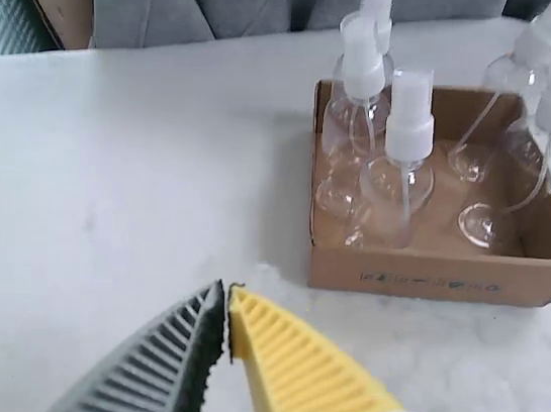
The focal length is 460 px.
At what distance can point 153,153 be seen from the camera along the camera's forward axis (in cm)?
38.1

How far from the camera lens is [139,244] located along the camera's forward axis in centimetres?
33.0

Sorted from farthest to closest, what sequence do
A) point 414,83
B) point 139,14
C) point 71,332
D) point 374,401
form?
1. point 139,14
2. point 71,332
3. point 414,83
4. point 374,401

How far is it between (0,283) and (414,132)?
289 mm

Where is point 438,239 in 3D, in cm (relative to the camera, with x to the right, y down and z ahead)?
(11.1, 2.3, 31.8)

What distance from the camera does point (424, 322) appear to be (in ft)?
0.95

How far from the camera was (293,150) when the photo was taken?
37.8cm

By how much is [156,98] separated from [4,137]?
0.14 metres

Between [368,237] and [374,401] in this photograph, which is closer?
[374,401]

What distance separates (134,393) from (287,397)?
2.9cm

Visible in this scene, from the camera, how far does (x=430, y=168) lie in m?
0.36

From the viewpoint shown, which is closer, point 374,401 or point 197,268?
point 374,401

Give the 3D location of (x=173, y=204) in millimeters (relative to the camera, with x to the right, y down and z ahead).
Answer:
(-79, -1, 350)

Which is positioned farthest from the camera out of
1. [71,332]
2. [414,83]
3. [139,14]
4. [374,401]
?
[139,14]

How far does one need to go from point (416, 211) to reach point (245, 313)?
0.24m

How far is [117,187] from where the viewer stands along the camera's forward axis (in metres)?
0.36

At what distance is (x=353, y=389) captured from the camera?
9.0 centimetres

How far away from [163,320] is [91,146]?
319mm

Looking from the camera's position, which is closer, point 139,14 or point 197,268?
point 197,268

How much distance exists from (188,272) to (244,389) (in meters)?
0.09

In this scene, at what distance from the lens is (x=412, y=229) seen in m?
0.32

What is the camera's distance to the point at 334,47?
454 millimetres

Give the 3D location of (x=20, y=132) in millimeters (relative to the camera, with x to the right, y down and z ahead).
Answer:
(-226, -65, 398)
